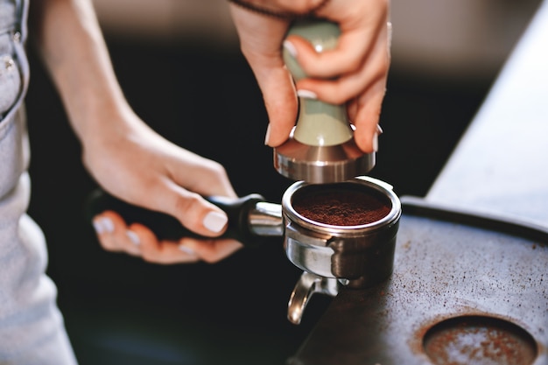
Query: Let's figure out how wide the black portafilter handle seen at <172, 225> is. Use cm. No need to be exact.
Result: The black portafilter handle seen at <172, 225>: about 3 cm.
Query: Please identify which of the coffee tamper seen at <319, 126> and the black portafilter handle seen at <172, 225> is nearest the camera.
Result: That's the coffee tamper.
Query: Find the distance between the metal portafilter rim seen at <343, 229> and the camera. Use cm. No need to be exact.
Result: Roughly 53 cm from the viewpoint.
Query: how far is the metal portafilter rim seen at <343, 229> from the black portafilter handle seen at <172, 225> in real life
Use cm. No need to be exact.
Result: Around 18 cm.
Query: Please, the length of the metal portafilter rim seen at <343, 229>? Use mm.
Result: Maybe 67 mm.
